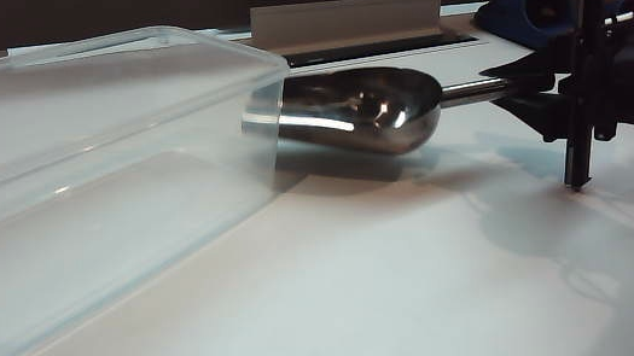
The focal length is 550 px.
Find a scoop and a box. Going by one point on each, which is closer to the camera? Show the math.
Scoop: at (382, 110), depth ≈ 42.2 cm
Box: at (60, 170), depth ≈ 26.1 cm
Compare the depths: 26.1 < 42.2
Closer: box
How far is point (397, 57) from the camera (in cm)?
78.8
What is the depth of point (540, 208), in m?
0.454
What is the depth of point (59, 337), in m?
0.303
